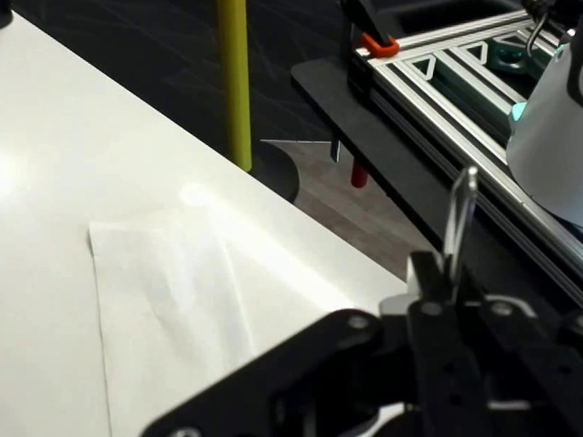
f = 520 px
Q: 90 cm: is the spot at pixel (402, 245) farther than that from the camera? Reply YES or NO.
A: YES
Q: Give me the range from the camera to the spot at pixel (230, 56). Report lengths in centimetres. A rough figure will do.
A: 133 cm
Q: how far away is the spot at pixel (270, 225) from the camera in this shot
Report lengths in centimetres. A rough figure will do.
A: 38 cm
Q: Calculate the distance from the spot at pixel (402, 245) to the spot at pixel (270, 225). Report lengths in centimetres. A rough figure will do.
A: 122 cm
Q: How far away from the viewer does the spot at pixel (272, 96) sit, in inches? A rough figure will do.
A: 81 in
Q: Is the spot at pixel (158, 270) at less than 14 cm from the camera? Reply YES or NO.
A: NO
